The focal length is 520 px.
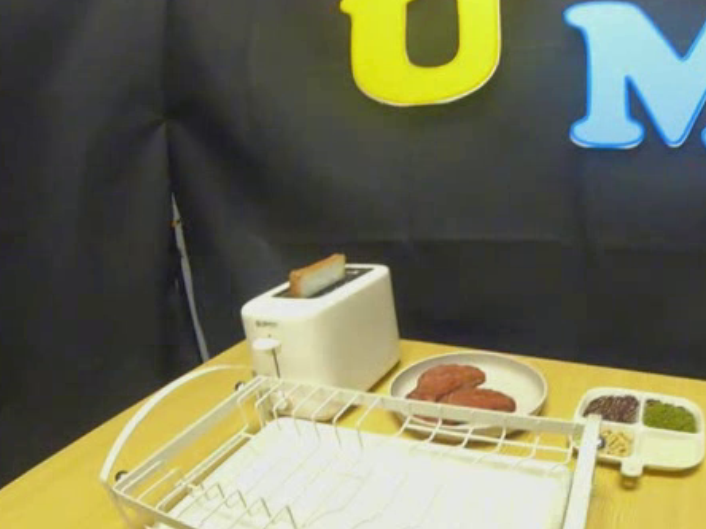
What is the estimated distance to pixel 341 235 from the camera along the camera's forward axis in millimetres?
969

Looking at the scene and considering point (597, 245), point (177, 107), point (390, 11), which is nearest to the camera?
point (597, 245)

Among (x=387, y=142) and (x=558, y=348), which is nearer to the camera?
(x=558, y=348)

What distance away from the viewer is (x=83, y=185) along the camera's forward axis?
90.2 centimetres

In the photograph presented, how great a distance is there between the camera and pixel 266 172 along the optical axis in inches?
40.01

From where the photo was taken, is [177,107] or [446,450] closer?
[446,450]

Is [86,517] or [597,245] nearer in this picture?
[86,517]

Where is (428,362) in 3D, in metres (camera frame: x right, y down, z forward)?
(0.105, 0.158, 0.714)

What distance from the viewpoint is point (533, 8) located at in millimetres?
730

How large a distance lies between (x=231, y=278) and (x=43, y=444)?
1.793 ft

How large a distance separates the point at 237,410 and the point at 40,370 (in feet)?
1.622

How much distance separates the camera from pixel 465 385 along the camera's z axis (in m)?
0.653

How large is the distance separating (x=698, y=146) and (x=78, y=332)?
112.5cm

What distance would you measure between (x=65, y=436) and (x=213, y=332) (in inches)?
16.77

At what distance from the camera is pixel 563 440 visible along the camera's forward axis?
50.8 centimetres

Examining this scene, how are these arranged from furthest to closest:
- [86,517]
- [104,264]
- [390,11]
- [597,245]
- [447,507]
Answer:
1. [104,264]
2. [390,11]
3. [597,245]
4. [86,517]
5. [447,507]

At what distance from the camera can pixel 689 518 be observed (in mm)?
344

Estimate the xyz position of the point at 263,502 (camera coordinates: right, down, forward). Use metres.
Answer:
(-0.098, 0.254, 0.451)

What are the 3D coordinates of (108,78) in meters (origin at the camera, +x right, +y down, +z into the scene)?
(-0.503, -0.449, 0.898)

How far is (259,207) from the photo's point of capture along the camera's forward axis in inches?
40.89

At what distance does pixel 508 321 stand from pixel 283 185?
0.516m

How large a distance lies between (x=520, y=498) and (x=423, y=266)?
0.554 m

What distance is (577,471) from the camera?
34.7 cm
